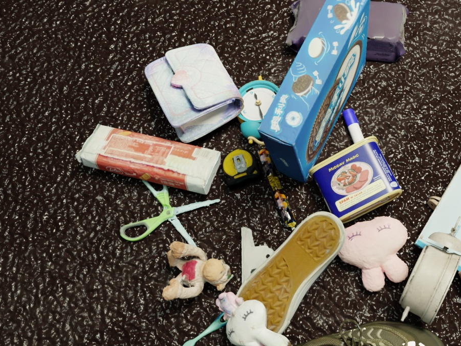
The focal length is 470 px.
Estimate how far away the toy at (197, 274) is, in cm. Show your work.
Opposite edges: (162, 295), (229, 267)
Real size ≈ 10.9 cm
Size in the image = √((229 − 162)² + (295 − 267)²) = 73 px
Depth = focal length × real size / size in the image = 470 × 10.9 / 73 = 70.2 cm
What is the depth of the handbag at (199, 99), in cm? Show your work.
Opposite edges: (170, 50), (215, 129)
Real size ≈ 15.3 cm
Size in the image = √((215 − 170)² + (129 − 50)²) = 91 px
Depth = focal length × real size / size in the image = 470 × 15.3 / 91 = 79.0 cm
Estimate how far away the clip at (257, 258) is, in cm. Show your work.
Opposite edges: (243, 227), (243, 283)
Real size ≈ 8.8 cm
Size in the image = 283 − 227 = 56 px
Depth = focal length × real size / size in the image = 470 × 8.8 / 56 = 73.9 cm
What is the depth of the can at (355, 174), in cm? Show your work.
Opposite edges: (323, 198), (388, 164)
Real size ≈ 11.2 cm
Size in the image = √((388 − 323)² + (198 − 164)²) = 73 px
Depth = focal length × real size / size in the image = 470 × 11.2 / 73 = 72.1 cm
